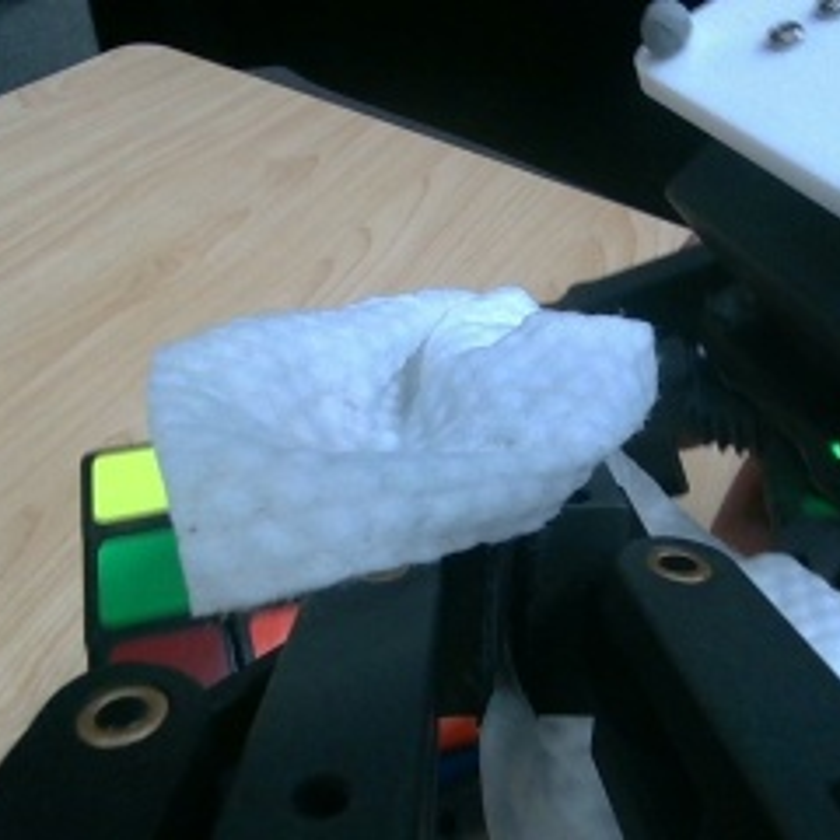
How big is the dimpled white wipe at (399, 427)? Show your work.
Physical span: about 5.6 cm
Opposite edges: (166, 481), (657, 369)
Span in pixels = sqrt((657 - 166)^2 + (481 - 369)^2) = 504 px
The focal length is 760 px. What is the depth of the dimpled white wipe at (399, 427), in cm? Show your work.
Distance from the camera = focal length * physical span / span in pixels = 760 * 5.6 / 504 = 8.4 cm
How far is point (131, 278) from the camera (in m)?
0.340
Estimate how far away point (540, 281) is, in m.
0.365
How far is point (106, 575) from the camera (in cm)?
10.0
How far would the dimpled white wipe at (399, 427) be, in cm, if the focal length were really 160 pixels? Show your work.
Distance from the camera = focal length * physical span / span in pixels = 160 * 5.6 / 504 = 1.8 cm
